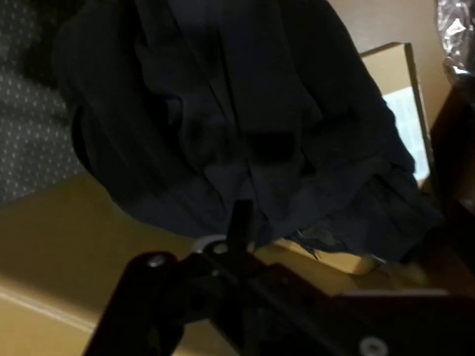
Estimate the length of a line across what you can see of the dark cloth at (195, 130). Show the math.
True size ≈ 36.9 cm
Edge pixels: (73, 130), (396, 130)
Size in the image = 396 - 73 = 323 px
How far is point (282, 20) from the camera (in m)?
0.323
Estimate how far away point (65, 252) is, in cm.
39.7
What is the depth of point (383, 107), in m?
0.360
